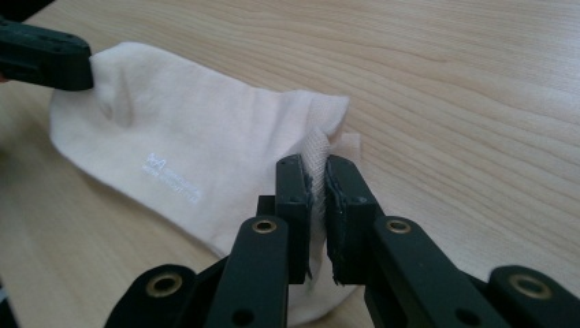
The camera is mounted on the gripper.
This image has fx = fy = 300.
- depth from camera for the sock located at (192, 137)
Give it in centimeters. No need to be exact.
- 16 cm
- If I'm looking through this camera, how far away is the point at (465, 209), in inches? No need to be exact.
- 5 in
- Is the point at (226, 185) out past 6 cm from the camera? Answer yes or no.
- yes
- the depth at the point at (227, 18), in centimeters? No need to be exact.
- 26 cm
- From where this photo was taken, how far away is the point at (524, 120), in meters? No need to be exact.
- 0.14 m
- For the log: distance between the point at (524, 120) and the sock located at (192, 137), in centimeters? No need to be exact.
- 17 cm
